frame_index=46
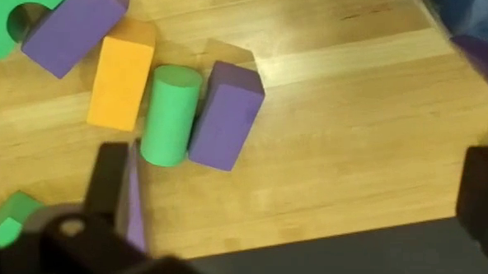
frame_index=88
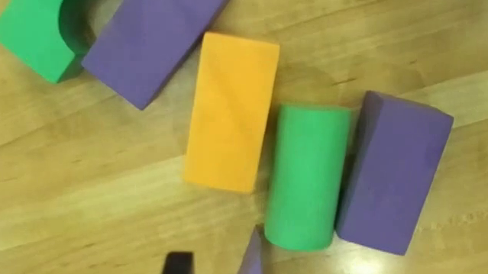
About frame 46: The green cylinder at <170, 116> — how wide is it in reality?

0.036 metres

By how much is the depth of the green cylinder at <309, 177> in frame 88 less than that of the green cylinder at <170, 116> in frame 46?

0.175 metres

